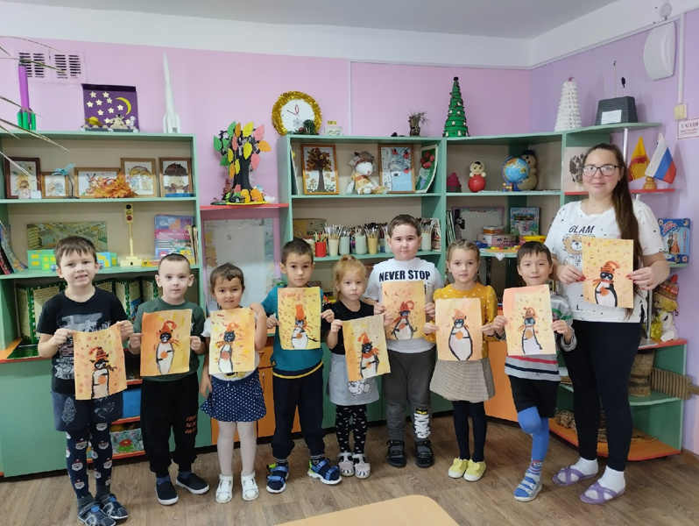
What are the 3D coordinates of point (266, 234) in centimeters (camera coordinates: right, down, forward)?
(-53, -18, 356)

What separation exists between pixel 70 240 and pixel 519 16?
284 centimetres

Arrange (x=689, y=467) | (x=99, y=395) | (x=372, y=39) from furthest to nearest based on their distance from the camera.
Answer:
1. (x=372, y=39)
2. (x=689, y=467)
3. (x=99, y=395)

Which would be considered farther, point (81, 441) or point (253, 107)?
point (253, 107)

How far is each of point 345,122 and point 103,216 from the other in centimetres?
160

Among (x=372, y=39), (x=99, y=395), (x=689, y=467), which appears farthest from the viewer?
(x=372, y=39)

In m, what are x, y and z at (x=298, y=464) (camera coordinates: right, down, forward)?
(-0.28, 1.08, 2.99)

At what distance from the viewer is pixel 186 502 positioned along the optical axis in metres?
2.63

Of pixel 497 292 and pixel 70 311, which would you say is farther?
pixel 497 292

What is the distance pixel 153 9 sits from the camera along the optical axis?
124 inches

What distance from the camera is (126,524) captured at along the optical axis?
2.46 metres

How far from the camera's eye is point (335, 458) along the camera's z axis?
306 cm

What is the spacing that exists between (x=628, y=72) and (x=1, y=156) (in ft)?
11.4

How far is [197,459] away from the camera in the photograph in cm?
308

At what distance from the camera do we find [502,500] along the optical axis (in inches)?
103

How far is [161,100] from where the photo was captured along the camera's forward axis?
10.8ft

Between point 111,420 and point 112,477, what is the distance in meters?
0.67

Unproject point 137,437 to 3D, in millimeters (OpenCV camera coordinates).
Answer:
(-1156, 946, 3035)

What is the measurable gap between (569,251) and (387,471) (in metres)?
1.43

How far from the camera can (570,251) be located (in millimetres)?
2570

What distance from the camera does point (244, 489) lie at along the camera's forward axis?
2650 mm

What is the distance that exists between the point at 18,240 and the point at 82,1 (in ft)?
4.43

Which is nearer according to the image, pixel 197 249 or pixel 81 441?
pixel 81 441
